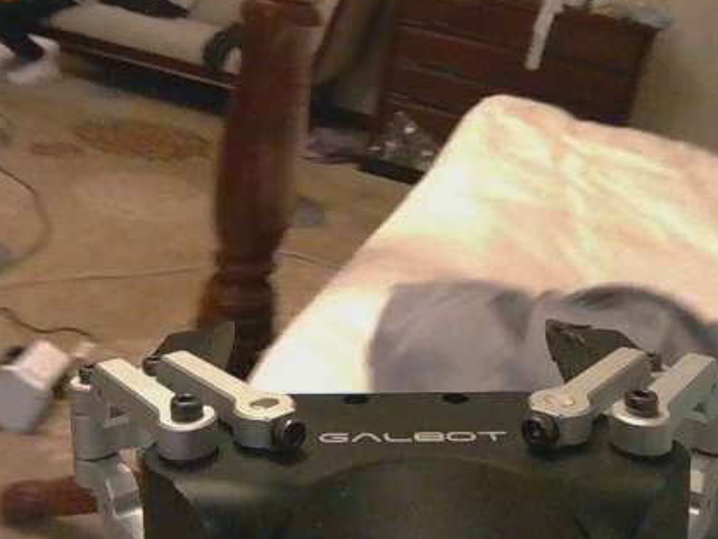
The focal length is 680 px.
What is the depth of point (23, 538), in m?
1.020
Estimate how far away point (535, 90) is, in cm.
316.0
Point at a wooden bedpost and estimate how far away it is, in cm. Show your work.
Position in the image: (271, 50)
Endpoints: (243, 58), (309, 67)
Size in the image = sqrt((309 - 243)**2 + (67 - 58)**2) = 67 px
Real size ~ 7.3 cm
Depth = focal length * real size / size in the image = 680 * 7.3 / 67 = 74.1 cm
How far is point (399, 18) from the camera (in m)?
3.267
